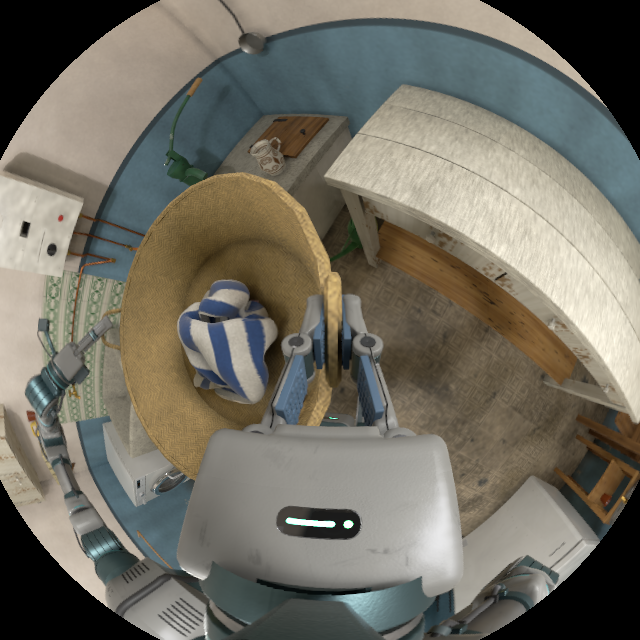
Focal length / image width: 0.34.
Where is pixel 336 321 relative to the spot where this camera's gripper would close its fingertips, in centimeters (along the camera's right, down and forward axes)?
(0.0, -0.1, -2.0)

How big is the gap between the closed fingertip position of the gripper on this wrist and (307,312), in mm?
20

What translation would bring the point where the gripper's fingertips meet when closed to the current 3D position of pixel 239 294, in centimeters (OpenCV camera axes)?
(-12.6, -3.9, 16.1)

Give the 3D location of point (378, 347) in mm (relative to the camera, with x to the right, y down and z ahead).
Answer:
(27, 13, 97)

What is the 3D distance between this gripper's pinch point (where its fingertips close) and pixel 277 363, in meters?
0.218

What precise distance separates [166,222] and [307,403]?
15.09 inches

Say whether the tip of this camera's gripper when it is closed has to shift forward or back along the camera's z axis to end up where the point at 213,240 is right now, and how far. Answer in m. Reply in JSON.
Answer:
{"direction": "forward", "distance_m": 0.227}

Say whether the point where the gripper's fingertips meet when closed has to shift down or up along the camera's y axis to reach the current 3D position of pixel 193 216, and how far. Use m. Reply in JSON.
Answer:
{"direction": "up", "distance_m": 0.181}

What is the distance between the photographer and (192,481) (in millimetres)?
1612

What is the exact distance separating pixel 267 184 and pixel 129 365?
1.362 feet

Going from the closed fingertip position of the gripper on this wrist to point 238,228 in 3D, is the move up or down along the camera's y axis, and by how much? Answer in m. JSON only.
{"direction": "up", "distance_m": 0.163}

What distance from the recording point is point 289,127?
817 millimetres

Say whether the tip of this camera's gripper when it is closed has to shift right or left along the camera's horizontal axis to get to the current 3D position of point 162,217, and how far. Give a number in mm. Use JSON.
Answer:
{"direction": "left", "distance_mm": 283}

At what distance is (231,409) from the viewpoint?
0.357 metres

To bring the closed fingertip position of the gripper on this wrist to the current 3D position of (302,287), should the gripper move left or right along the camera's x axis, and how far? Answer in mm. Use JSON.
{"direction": "left", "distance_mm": 35}

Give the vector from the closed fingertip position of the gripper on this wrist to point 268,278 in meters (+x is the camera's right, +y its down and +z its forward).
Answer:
(-0.094, -0.070, 0.208)

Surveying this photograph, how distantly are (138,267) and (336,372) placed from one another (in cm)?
43.3

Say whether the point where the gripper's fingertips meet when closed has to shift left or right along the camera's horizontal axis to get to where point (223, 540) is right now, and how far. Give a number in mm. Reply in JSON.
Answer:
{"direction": "left", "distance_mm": 31}

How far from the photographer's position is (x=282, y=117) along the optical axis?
0.845 m

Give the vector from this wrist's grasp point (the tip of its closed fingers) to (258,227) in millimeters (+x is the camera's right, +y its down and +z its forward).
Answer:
(-109, -153, 184)
